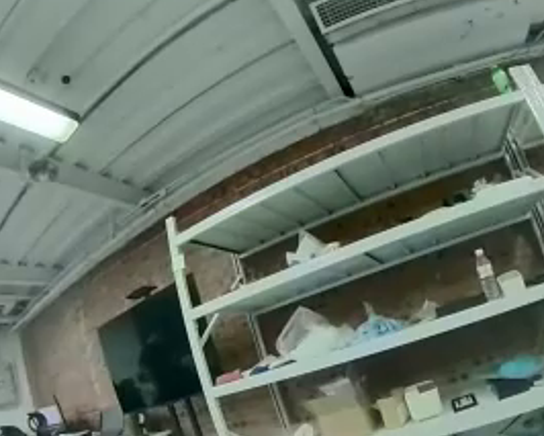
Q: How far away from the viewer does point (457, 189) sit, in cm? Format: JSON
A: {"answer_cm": 157.9}
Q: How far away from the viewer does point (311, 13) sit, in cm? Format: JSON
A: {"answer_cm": 164.7}
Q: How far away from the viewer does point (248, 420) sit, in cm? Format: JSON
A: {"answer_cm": 199.2}
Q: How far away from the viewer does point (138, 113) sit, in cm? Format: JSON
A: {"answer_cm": 221.3}
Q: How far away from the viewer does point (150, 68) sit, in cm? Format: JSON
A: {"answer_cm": 190.4}
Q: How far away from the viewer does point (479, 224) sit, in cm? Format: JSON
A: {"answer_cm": 129.3}
